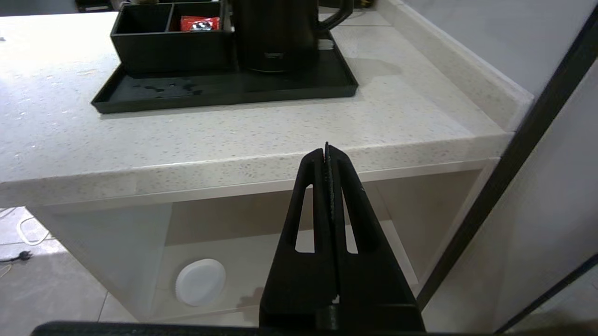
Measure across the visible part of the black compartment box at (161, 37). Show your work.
Physical size ≈ 16.5 cm
Edge pixels: (112, 40), (231, 34)
Size in the image = √((231 − 112)² + (40 − 34)²) = 119 px
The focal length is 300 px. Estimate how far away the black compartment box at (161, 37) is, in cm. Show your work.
Distance = focal length × physical size / size in the image = 300 × 16.5 / 119 = 41.6 cm
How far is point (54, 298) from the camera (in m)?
1.073
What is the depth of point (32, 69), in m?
0.432
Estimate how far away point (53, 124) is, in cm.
35.5
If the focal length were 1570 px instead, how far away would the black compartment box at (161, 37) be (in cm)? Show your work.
Distance = focal length × physical size / size in the image = 1570 × 16.5 / 119 = 217.7 cm
